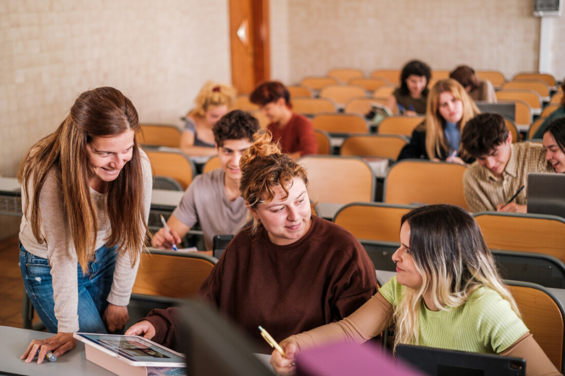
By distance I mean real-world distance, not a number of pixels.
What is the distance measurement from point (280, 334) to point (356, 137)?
112 inches

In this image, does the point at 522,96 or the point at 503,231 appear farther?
the point at 522,96

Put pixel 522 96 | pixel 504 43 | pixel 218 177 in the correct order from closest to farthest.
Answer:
1. pixel 218 177
2. pixel 522 96
3. pixel 504 43

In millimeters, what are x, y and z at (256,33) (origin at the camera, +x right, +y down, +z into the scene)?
(-401, -2392, 8586)

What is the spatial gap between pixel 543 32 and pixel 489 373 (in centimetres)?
869

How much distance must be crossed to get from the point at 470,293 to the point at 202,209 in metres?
1.49

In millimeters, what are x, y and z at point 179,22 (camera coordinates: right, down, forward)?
(-1185, -1903, 6383)

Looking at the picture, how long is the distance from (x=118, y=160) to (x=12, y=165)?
2.94 metres

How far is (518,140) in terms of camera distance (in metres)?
4.40

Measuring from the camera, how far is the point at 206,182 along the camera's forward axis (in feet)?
8.59

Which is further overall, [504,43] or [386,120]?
[504,43]

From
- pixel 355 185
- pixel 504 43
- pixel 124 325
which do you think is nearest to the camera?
pixel 124 325

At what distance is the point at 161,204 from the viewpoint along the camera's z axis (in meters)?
3.04

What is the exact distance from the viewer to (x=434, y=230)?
1.41 meters

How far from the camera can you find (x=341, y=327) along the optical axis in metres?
1.56

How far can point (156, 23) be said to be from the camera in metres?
5.92

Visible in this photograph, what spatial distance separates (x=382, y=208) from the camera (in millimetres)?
2594

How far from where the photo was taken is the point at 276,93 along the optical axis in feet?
13.5

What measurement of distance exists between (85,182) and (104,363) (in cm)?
53

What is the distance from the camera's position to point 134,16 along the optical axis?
5.52 m

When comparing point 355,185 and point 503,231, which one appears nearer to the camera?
point 503,231

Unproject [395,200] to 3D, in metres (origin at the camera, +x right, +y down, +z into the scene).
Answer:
(0.70, 0.08, 3.46)

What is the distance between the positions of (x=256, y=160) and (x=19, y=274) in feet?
8.28
